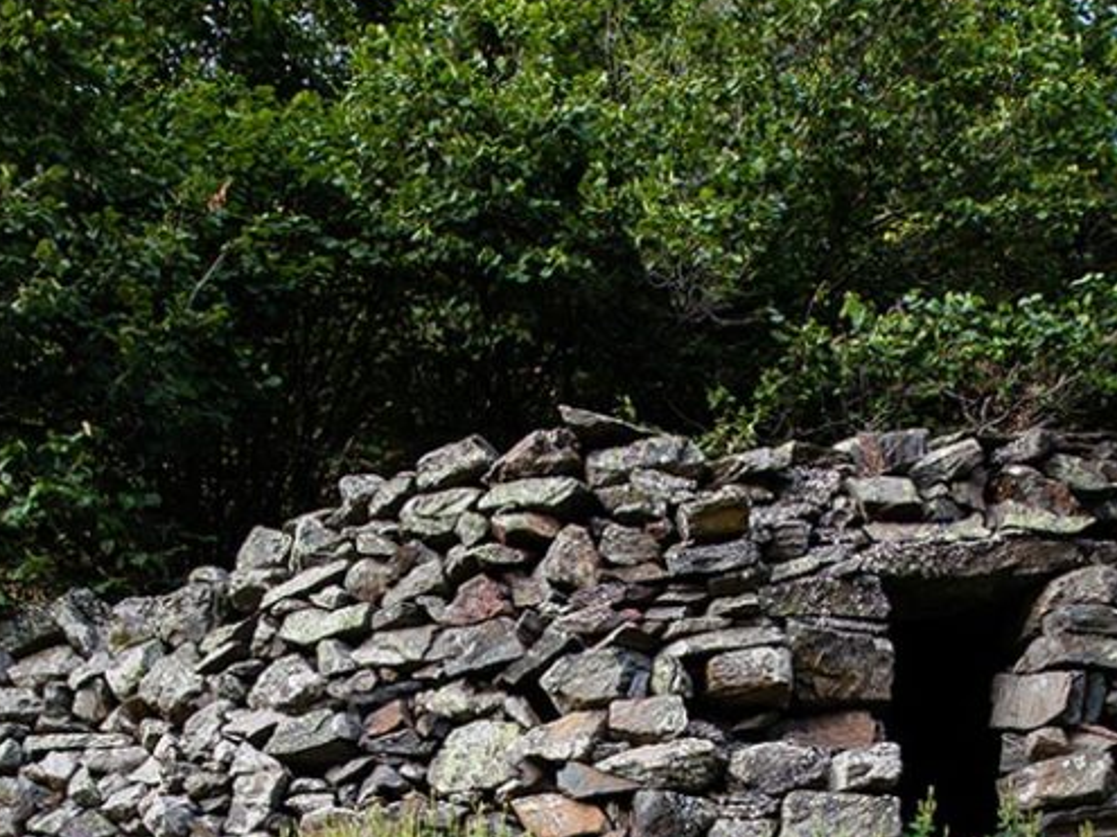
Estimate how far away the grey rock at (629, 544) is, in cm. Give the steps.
Endpoints: (597, 545), (660, 545)
Real span: about 30.9 cm
Apparent span = 660 - 597 = 63 px
Focal length: about 1250 px
Depth = focal length * real span / apparent span = 1250 * 30.9 / 63 = 613.1 cm
